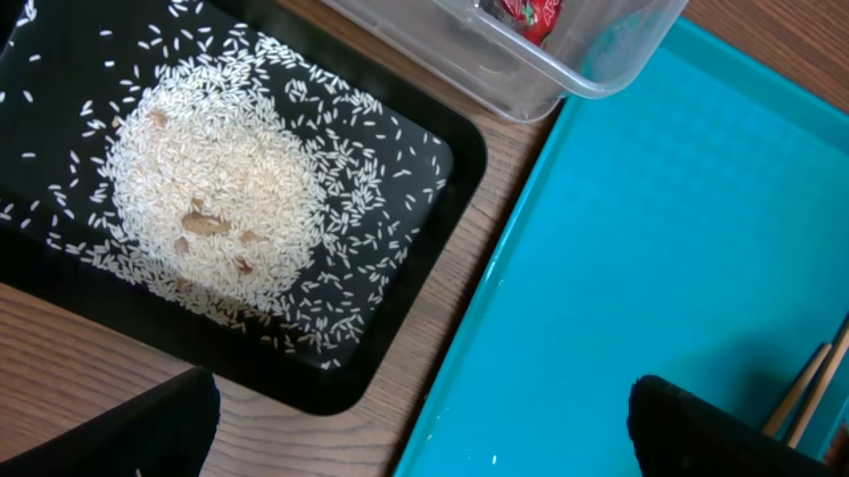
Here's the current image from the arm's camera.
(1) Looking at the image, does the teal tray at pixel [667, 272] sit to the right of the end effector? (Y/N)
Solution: Y
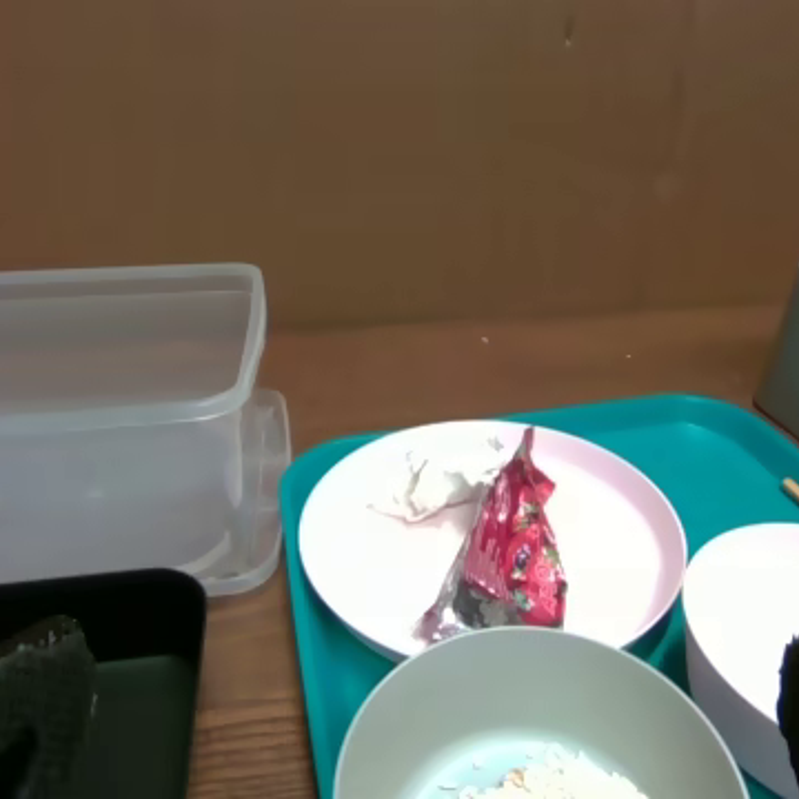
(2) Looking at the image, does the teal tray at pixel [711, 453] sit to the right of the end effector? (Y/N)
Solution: Y
